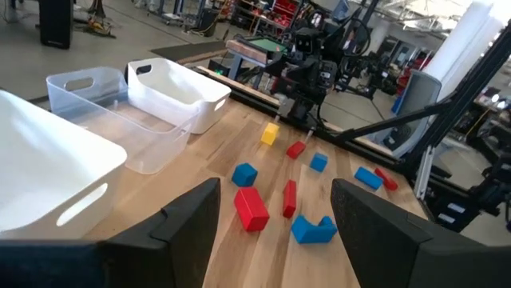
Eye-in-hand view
In order to align with the white bin at (61, 166), should the arm translate left or right? Use a full sentence.
Answer:
For alignment with the white bin at (61, 166), the direction of travel is left.
How far left or right should I steer the arm to line up with the small red rectangular block at (290, 190)? A rough figure will do. Use a full sentence.
Answer:
Measured left/right from the fingertips, the small red rectangular block at (290, 190) sits 45 mm to the right.
After a 210 mm push forward along its pointing axis, is the end effector still shy of the small red rectangular block at (290, 190)?
Answer:
yes
Looking down the gripper's axis, how far ahead of the tips is the white bin at (61, 166)? A rough figure will do. Use a full sentence.
Answer:
To be level with the white bin at (61, 166), the gripper must still advance 196 mm.
